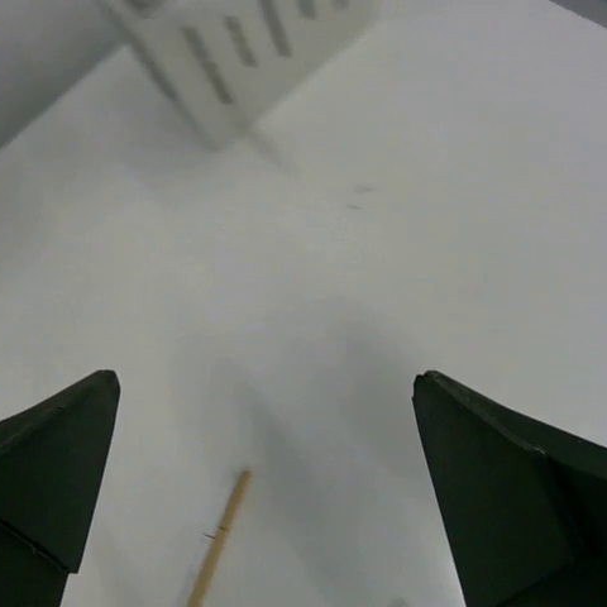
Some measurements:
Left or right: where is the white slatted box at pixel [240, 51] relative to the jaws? Left
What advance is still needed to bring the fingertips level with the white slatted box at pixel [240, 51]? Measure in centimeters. 32.5 centimeters
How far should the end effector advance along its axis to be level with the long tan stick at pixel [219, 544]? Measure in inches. 0.6 inches
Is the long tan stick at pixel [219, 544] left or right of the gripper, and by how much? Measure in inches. Left 1.3 inches
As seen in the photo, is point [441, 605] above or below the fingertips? Below
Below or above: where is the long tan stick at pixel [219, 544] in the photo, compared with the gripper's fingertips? Below
